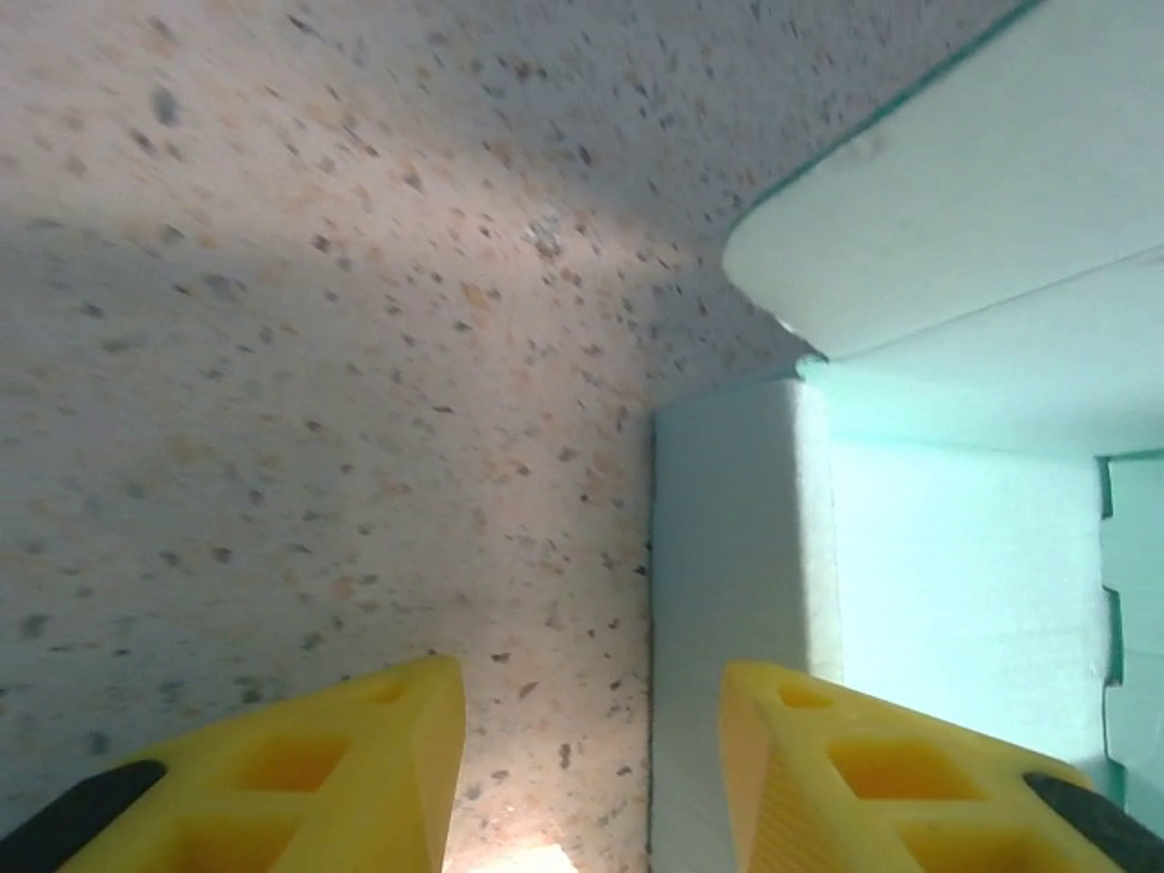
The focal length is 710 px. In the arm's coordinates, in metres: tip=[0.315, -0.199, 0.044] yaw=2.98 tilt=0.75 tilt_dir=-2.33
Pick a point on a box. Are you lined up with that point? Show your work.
Box: pixel (915, 519)
Spot straight below the gripper: (504, 654)
Error right in the picture ≈ 0.102 m
Error up in the picture ≈ 0.024 m
Picture right, in the arm's axes = (cos(yaw), sin(yaw)) = (cos(2.98), sin(2.98)) = (-0.987, 0.161)
Picture up, in the arm's axes = (-sin(yaw), cos(yaw)) = (-0.161, -0.987)
Move = error right * picture right + error up * picture up = 0.102 * (-0.987, 0.161) + 0.024 * (-0.161, -0.987) = (-0.105, -0.007) m
Goal = tip + move = (0.315, -0.199) + (-0.105, -0.007) = (0.210, -0.206) m
Distance to move = sqrt((-0.105)^2 + (-0.007)^2) = 0.105 m
Lined up (within 0.02 m)? 0.105 >= 0.02, so no
